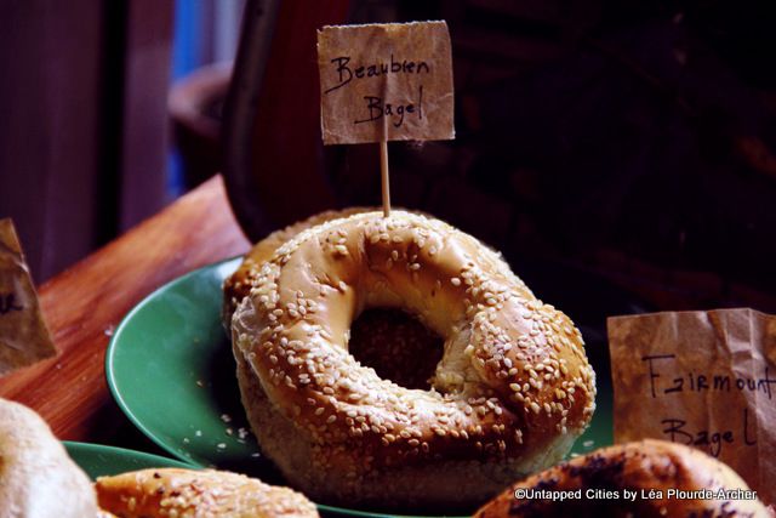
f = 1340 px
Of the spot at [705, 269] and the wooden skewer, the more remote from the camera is the spot at [705, 269].
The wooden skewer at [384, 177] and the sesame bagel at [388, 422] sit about 8 cm from each other.
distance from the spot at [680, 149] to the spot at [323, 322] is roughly 15 cm
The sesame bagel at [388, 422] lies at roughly 36 cm from the camera.
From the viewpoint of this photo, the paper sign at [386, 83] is 39 cm away.
